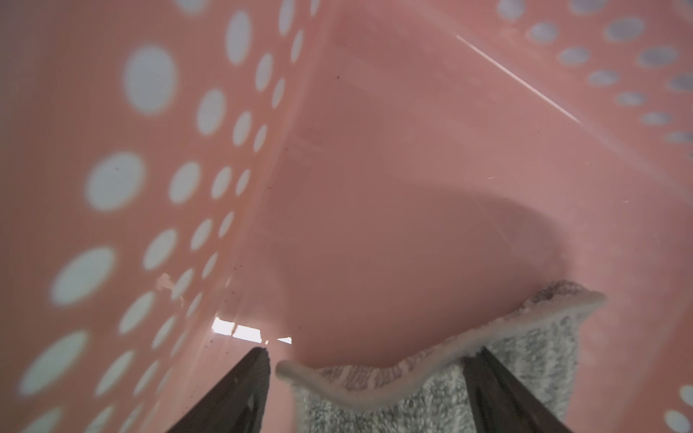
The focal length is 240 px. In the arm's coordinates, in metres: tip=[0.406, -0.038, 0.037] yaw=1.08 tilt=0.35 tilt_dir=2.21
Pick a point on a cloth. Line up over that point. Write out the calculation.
Cloth: pixel (412, 396)
Going straight down, the gripper lands at: (347, 321)
Gap right in the image ~ 0.022 m
Gap up in the image ~ -0.016 m
Image right, in the arm's axes = (cos(yaw), sin(yaw)) = (cos(1.08), sin(1.08)) = (0.471, 0.882)
Image up, in the arm's axes = (-sin(yaw), cos(yaw)) = (-0.882, 0.471)
Move = gap right * image right + gap up * image up = 0.022 * (0.471, 0.882) + (-0.016) * (-0.882, 0.471) = (0.024, 0.012) m
New position = tip + move = (0.406, -0.038) + (0.024, 0.012) = (0.430, -0.026) m
Distance to move = sqrt(0.024**2 + 0.012**2) = 0.027 m
Lined up to begin with (within 0.02 m)? 0.027 >= 0.02, so no
